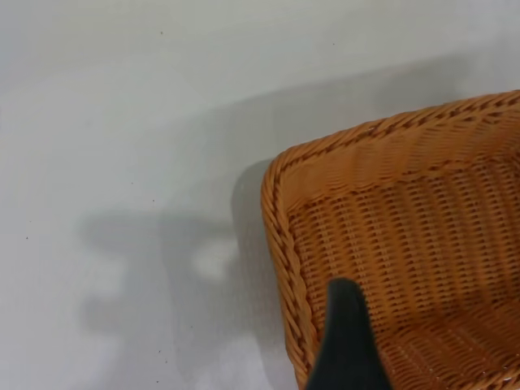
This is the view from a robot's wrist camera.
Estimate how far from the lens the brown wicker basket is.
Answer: 43.3 cm.
